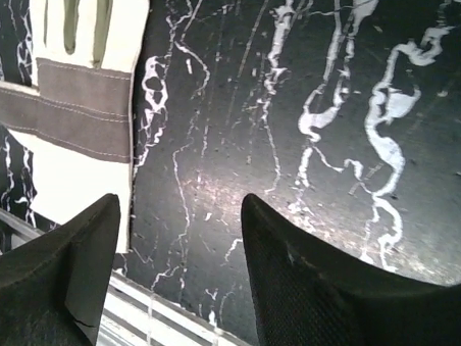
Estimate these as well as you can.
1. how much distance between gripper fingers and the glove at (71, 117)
23.2 cm
